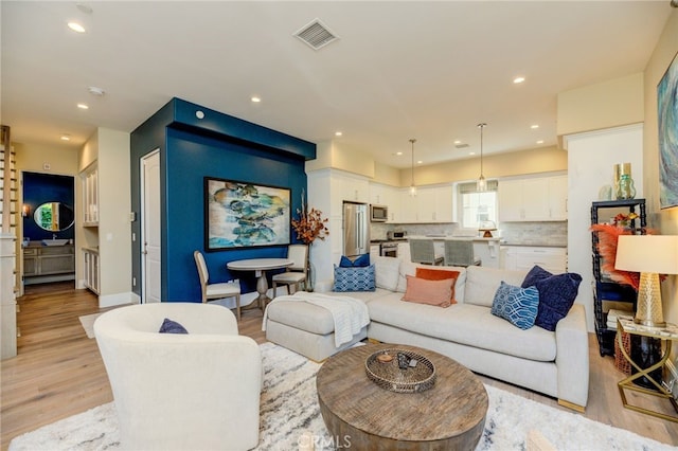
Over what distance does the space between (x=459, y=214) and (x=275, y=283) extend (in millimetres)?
4986

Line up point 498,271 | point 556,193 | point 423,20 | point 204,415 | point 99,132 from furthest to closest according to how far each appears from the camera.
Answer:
point 556,193 > point 99,132 > point 498,271 > point 423,20 > point 204,415

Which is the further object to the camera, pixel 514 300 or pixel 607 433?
pixel 514 300

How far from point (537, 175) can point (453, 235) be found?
2206 millimetres

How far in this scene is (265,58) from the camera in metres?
2.85

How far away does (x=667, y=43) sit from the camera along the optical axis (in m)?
2.36

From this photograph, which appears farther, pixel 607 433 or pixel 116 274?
pixel 116 274

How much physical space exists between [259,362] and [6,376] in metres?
2.69

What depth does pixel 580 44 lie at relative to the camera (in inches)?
104

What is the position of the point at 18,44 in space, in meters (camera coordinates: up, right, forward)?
(1.59, -2.83, 2.60)

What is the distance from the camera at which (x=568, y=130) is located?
3455mm

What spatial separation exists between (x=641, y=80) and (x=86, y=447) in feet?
18.4

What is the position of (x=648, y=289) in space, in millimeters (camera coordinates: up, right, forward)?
(-471, 2278, 2164)

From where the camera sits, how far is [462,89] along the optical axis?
3.49 m

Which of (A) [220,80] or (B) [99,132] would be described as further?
(B) [99,132]

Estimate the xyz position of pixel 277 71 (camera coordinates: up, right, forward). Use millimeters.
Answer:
(1612, -648, 3078)

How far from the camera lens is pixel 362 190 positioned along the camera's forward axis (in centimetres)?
644

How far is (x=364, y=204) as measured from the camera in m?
6.44

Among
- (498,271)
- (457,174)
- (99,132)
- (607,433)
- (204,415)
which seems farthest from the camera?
(457,174)

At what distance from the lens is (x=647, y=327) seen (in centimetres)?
210

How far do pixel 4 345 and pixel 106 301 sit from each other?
6.52 feet

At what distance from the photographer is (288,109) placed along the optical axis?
4074mm

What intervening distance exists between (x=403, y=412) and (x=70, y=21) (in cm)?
362
